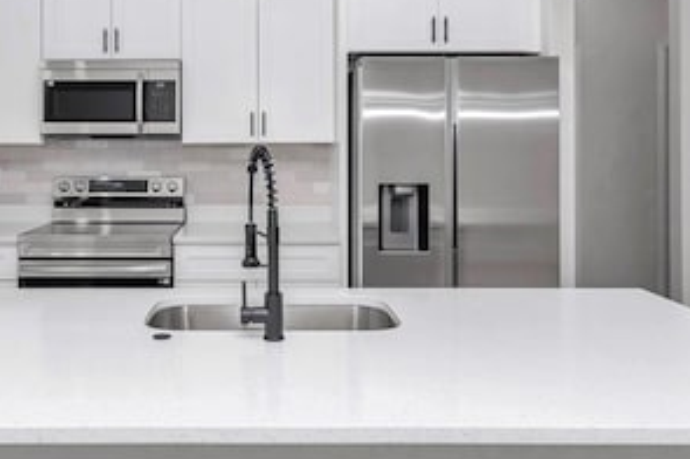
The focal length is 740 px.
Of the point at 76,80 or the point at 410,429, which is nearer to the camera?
the point at 410,429

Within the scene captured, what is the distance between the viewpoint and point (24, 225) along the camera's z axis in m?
3.99

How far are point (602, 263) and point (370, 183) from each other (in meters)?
2.99

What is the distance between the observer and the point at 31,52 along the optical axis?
3.65 m

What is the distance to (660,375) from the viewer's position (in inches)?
66.0

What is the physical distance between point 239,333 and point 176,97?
2.10 meters

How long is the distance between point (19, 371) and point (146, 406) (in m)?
0.35

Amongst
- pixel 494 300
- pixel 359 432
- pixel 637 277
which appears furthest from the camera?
pixel 637 277

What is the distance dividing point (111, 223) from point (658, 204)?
407cm

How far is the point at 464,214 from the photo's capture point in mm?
3550

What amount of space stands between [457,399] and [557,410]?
177 millimetres

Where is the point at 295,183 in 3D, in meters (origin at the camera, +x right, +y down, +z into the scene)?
(-0.29, -0.27, 4.24)

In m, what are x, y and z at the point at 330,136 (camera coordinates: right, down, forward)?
(-0.08, -0.50, 3.87)

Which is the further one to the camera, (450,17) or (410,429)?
(450,17)

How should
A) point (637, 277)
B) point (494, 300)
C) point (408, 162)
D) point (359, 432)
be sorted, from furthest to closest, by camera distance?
point (637, 277)
point (408, 162)
point (494, 300)
point (359, 432)

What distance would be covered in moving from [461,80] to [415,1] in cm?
50

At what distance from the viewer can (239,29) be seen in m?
3.76

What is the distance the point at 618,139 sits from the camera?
5.79m

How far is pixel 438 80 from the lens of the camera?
11.4ft

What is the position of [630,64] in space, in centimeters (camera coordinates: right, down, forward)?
(213, -127, 573)

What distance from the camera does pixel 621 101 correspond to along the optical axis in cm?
576

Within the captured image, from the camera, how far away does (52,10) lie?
11.9ft

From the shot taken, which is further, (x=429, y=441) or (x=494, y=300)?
(x=494, y=300)
